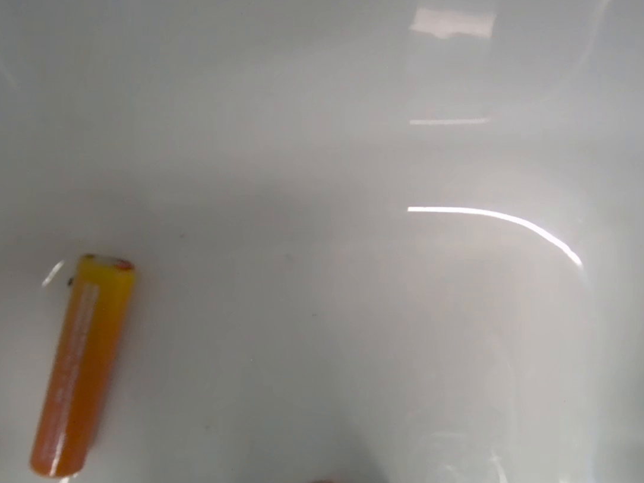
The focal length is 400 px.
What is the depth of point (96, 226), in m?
0.078
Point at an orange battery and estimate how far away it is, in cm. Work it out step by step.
Location: (102, 281)
Opposite edges: (53, 477), (109, 257)
Span in pixels = sqrt((109 - 53)^2 + (477 - 257)^2) = 227 px
Real span: about 4.4 cm
Depth = focal length * real span / span in pixels = 400 * 4.4 / 227 = 7.8 cm
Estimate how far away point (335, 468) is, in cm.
9.0
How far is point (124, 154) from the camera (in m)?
0.076
